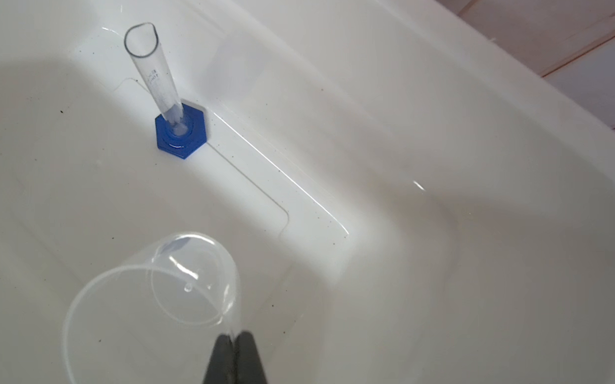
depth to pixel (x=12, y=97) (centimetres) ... 20.5
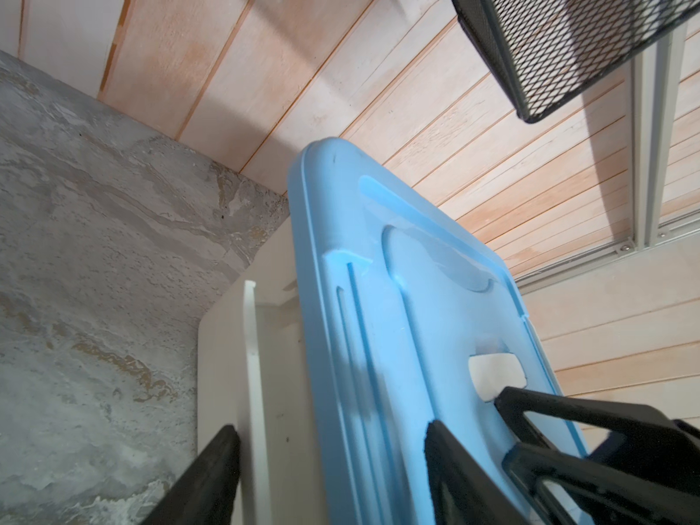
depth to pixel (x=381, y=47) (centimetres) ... 27.7
